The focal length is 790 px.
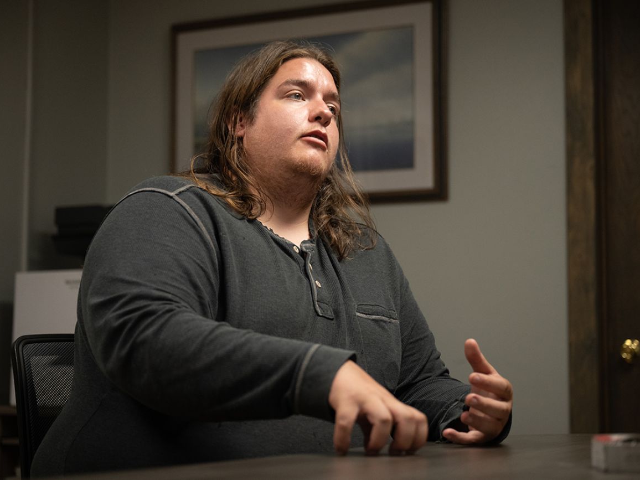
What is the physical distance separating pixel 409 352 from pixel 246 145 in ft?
1.89

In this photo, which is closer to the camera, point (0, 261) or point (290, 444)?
point (290, 444)

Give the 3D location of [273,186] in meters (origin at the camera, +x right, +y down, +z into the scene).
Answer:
(-0.10, -0.11, 1.68)

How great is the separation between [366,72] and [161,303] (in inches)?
96.2

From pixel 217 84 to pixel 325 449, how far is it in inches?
99.7

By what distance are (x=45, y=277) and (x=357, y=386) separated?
7.17 ft

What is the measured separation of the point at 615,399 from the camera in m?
3.00

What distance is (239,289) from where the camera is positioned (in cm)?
136

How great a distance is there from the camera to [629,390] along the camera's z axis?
299cm

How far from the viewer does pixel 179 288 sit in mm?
1178

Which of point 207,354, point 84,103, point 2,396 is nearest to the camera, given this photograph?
point 207,354

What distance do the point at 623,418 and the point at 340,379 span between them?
2374 mm

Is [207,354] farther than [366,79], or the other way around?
[366,79]

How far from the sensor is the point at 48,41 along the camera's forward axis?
334 cm

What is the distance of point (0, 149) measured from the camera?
2.99 meters

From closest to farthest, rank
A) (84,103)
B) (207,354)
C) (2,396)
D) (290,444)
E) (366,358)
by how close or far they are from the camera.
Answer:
(207,354) < (290,444) < (366,358) < (2,396) < (84,103)

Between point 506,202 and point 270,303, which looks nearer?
point 270,303

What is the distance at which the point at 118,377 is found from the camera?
1111 mm

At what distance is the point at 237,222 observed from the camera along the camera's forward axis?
146 centimetres

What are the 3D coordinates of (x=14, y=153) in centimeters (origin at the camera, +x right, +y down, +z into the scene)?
(-119, -34, 307)

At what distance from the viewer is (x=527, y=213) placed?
3.13m

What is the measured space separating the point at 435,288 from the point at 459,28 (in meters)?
1.08

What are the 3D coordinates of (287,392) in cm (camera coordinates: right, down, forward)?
(-4, 19, 98)
